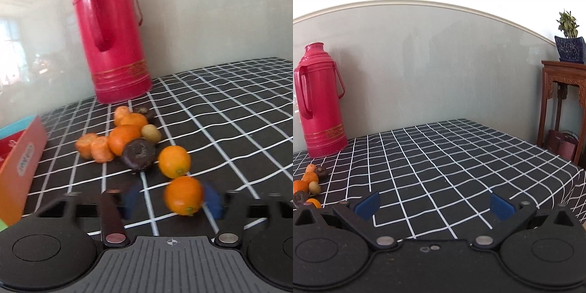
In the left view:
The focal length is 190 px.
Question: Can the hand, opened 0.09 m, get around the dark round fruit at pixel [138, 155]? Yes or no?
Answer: yes

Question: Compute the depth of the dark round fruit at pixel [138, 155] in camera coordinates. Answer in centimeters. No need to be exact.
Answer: 20 cm

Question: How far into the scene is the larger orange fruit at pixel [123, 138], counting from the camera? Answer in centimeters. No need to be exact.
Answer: 22 cm

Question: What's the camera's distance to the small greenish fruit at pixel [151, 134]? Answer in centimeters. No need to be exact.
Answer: 24 cm

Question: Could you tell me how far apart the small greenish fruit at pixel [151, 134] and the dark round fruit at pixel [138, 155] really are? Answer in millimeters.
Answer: 45 mm

